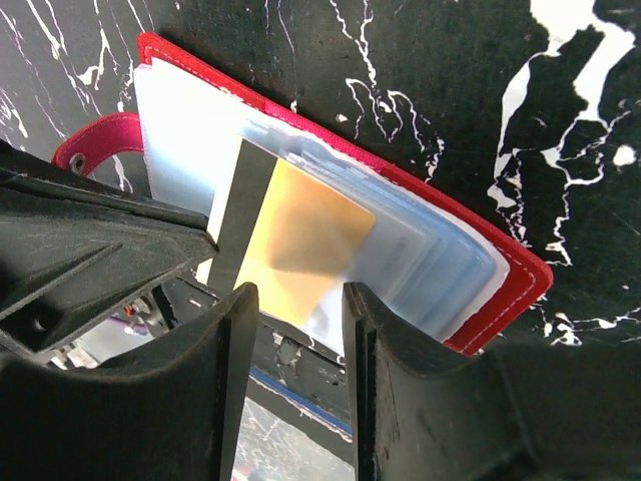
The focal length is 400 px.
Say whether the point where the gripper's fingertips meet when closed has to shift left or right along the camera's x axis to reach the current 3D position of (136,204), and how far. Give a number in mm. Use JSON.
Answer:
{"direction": "left", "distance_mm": 63}

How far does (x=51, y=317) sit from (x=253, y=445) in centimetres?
35.2

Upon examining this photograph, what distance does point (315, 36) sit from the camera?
0.109 meters

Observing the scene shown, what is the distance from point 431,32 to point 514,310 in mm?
82

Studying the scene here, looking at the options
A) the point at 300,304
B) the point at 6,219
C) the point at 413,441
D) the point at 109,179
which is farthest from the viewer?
the point at 109,179

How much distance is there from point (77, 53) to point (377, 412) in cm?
19.7

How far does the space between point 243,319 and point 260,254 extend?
1.60 inches

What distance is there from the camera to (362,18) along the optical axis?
0.326 ft

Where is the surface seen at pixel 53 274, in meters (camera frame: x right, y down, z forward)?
(-0.099, 0.011, 0.144)

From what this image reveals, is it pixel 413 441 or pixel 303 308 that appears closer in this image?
pixel 413 441

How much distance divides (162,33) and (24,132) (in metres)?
0.192

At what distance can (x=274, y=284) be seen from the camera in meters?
0.168

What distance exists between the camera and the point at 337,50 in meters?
0.108

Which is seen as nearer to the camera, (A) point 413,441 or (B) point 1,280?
(A) point 413,441

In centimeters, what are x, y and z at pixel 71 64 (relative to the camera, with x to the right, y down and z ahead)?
(-11.9, -8.5, 18.5)

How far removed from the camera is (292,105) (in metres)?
0.128

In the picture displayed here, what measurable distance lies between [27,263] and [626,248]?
187 mm

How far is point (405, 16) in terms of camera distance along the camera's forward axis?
9.4 cm

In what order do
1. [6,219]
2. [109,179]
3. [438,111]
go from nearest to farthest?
1. [438,111]
2. [6,219]
3. [109,179]

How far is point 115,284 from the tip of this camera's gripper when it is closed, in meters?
0.075

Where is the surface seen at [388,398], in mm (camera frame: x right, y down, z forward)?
(13, 29, 73)

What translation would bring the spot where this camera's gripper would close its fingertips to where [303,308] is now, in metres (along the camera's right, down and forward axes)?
(0.001, 0.011, 0.022)

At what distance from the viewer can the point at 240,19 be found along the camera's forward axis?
119mm

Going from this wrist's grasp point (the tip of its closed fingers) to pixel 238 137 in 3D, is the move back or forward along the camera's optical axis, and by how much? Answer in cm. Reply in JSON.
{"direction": "back", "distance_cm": 2.2}

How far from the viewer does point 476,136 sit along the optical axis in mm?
101

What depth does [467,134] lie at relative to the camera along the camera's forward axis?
10.2 cm
